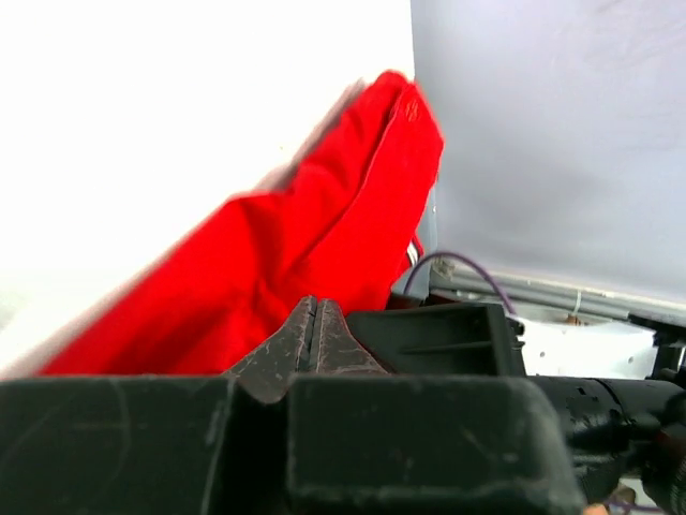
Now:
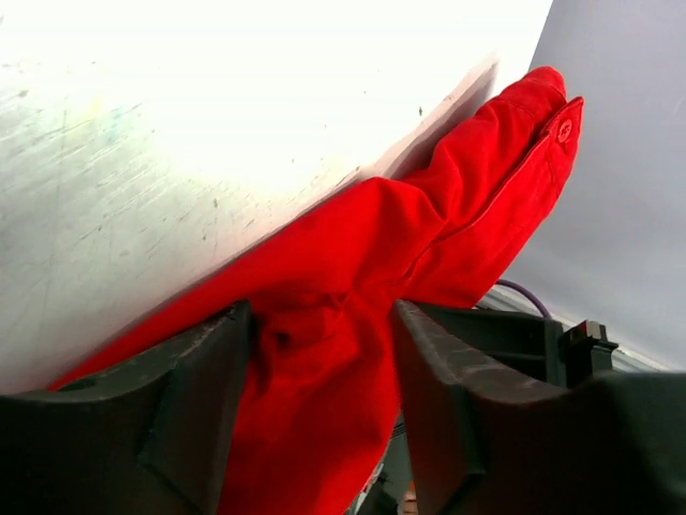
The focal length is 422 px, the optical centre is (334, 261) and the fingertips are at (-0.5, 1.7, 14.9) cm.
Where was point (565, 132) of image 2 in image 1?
[412, 111]
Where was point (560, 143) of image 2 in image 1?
[411, 121]
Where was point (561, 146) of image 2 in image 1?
[415, 123]
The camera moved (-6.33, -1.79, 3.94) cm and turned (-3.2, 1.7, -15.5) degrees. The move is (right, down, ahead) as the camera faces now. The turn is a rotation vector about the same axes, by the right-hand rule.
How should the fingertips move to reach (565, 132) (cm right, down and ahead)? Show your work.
Match in image 1: (412, 111)
Lens distortion: small
Without the rotation = (412, 111) rotated by (3.2, -1.7, 15.5) degrees = (442, 110)
Parallax in x = 442 - 565 = -123 px
Pixels from centre = 442 - 334 = 108 px
Depth = (focal length * move right - pixels from centre * move ahead) / parallax = (422 * (-6.33) - 108 * 3.94) / (-123) = (-2671.26 - 425.52) / (-123) = -3096.78 / (-123) = 25.2 cm
Right of the camera = (x - centre x) * depth / focal length = (565 - 334) * 25.2 / 422 = 13.8 cm
Down from the camera = (y - centre y) * depth / focal length = (132 - 261) * 25.2 / 422 = -7.7 cm
From the fingertips = (right, down, depth) - fingertips = (13.8, -7.7, 25.2) - (-0.5, 1.7, 14.9) = (14.3, -9.4, 10.3) cm
Would closing now pinch that exact spot? no
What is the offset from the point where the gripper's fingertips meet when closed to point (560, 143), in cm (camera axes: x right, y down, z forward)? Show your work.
Match in image 1: (411, 121)
Lens distortion: small
Without the rotation = (411, 121) rotated by (3.2, -1.7, 15.5) degrees = (438, 120)
Parallax in x = 438 - 560 = -122 px
Pixels from centre = 438 - 334 = 104 px
Depth = (focal length * move right - pixels from centre * move ahead) / parallax = (422 * (-6.33) - 104 * 3.94) / (-122) = (-2671.26 - 409.76) / (-122) = -3081.02 / (-122) = 25.3 cm
Right of the camera = (x - centre x) * depth / focal length = (560 - 334) * 25.3 / 422 = 13.5 cm
Down from the camera = (y - centre y) * depth / focal length = (143 - 261) * 25.3 / 422 = -7.1 cm
From the fingertips = (right, down, depth) - fingertips = (13.5, -7.1, 25.3) - (-0.5, 1.7, 14.9) = (14.0, -8.8, 10.4) cm
Would closing now pinch that exact spot? no
